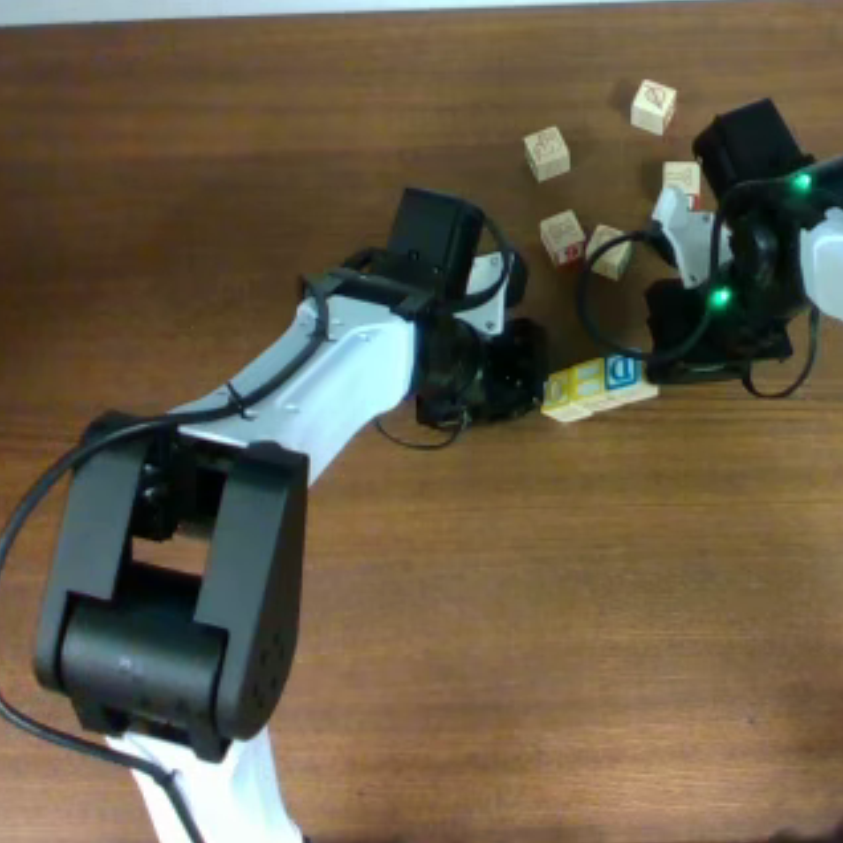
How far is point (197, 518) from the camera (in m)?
0.532
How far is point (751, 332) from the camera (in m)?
0.788
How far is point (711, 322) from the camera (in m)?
0.798
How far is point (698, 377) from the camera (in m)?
0.818
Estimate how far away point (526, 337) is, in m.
0.850
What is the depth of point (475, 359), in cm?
81.2
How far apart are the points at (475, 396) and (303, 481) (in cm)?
33.0
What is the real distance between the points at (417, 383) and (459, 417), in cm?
16.3
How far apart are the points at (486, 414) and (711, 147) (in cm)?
24.4
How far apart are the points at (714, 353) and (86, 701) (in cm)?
44.7
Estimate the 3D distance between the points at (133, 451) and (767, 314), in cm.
41.2
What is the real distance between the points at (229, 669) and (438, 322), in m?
0.266
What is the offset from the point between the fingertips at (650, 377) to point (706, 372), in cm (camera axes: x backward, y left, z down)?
9.2, -3.3, -0.4
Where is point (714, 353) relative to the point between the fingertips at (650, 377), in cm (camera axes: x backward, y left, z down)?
9.4, -3.9, -1.7
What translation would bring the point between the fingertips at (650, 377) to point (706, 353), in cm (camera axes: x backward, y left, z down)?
9.8, -3.3, -1.7
